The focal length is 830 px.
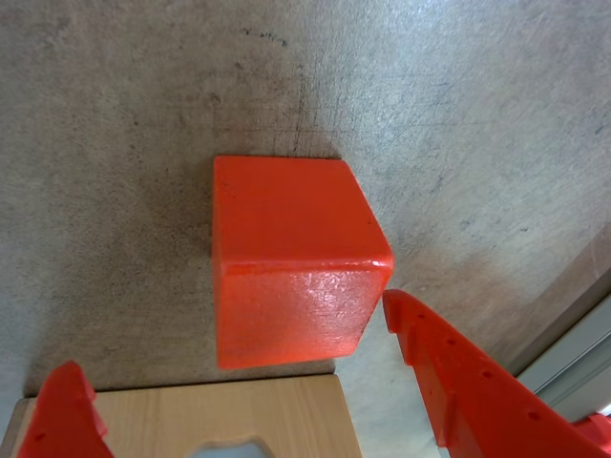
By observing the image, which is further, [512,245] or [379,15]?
[512,245]

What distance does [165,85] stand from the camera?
142 millimetres

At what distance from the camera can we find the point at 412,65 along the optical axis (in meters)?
0.152

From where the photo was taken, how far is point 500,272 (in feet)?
0.689

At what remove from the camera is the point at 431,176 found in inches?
6.94

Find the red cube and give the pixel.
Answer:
(291,253)

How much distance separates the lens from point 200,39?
138 millimetres

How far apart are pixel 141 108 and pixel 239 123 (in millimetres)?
18

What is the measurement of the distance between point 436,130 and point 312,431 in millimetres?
90

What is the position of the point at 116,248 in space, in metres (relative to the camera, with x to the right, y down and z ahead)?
(-0.040, 0.008, 0.169)

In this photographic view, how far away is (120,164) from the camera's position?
15.3cm

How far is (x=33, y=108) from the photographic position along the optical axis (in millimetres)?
139

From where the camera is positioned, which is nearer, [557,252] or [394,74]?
[394,74]

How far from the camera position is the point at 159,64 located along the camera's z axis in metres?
0.139

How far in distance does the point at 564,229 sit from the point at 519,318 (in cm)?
3.8

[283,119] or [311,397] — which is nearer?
[283,119]

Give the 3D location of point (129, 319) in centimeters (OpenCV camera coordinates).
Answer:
(-4.2, 2.5, 18.9)

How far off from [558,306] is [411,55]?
110 mm
